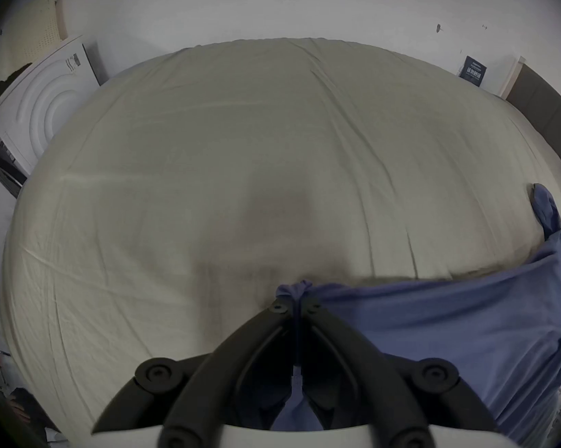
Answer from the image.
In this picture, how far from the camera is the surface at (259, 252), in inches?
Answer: 5.2 inches, roughly.
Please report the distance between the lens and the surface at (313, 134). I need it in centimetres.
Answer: About 18.1 centimetres.
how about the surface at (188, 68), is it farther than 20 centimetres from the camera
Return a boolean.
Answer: true
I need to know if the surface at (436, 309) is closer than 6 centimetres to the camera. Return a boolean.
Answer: false
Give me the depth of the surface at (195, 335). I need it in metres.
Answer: Looks like 0.108 metres.
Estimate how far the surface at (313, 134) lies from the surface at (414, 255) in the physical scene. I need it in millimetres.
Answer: It's about 147 millimetres.
